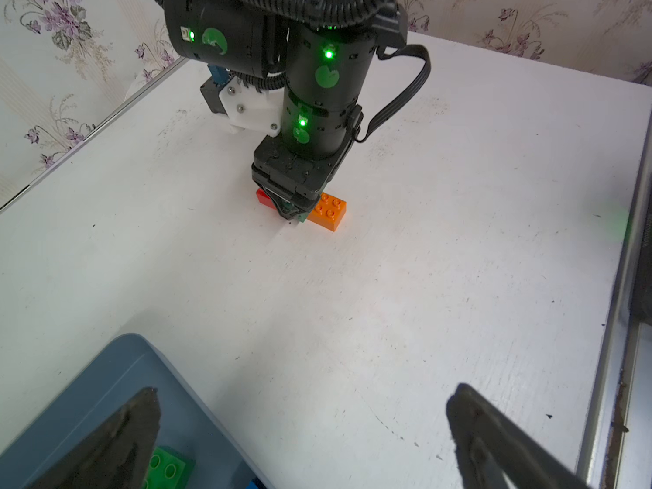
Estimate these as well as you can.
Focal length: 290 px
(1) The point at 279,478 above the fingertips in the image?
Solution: No.
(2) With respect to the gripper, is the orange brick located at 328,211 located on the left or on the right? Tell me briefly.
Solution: right
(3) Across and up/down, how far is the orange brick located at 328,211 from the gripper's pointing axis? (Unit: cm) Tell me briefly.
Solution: You'd move 2.5 centimetres right and 4.5 centimetres down.
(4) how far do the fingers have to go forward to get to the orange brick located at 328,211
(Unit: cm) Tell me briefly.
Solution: Around 25.2 centimetres forward.
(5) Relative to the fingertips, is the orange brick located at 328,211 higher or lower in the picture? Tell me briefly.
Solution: The orange brick located at 328,211 is higher in the picture.
